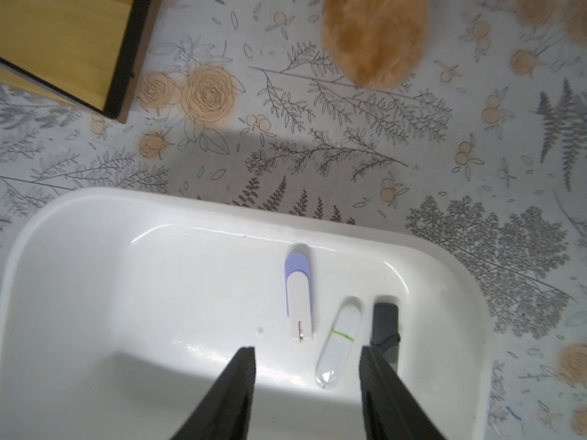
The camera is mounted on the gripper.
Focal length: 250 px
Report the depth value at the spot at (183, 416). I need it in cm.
Around 19.0 centimeters.
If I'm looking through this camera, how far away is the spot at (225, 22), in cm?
Around 19.3 centimeters.
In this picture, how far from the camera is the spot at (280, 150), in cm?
The camera is 18.9 centimeters from the spot at (280, 150).
